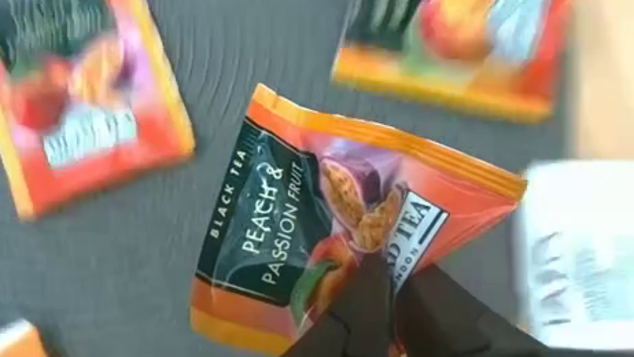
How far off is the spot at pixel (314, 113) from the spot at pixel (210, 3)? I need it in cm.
8.5
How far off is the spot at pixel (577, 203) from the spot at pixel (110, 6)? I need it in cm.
18.0
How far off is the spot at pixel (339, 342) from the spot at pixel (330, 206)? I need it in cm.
4.9
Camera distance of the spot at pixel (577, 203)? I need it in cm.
14.4
